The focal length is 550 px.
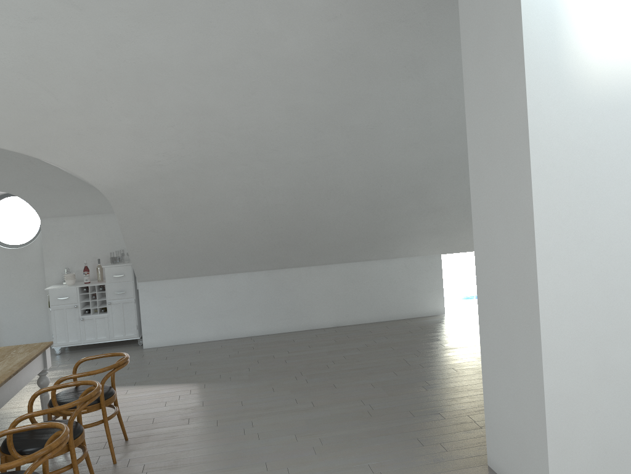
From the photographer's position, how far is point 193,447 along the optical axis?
4202 mm

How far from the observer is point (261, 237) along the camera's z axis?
7.01 meters

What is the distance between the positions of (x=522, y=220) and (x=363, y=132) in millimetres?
2951

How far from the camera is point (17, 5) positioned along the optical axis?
13.1 feet

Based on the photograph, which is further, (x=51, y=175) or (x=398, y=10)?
(x=51, y=175)

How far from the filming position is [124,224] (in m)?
6.31

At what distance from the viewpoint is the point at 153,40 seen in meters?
4.41

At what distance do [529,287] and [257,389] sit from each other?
130 inches

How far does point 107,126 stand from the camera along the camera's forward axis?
5.07m

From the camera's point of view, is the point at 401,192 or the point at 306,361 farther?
the point at 401,192

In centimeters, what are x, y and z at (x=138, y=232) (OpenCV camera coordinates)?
(-210, 14, 649)

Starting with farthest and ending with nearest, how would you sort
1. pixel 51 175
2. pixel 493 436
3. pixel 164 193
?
pixel 51 175
pixel 164 193
pixel 493 436

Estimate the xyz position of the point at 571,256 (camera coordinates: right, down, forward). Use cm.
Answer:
(136, 19, 291)

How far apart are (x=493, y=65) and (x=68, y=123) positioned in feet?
12.3

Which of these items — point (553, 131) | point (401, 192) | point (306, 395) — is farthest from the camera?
point (401, 192)

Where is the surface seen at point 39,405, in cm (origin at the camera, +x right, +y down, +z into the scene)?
(-274, 184, 542)

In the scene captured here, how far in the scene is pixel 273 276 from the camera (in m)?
7.75

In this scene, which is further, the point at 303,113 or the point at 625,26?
the point at 303,113

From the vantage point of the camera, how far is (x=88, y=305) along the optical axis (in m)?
7.81

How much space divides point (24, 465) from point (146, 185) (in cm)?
283

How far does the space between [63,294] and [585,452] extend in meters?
6.63

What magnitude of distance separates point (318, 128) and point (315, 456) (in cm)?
309

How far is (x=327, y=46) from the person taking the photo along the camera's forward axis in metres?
4.74
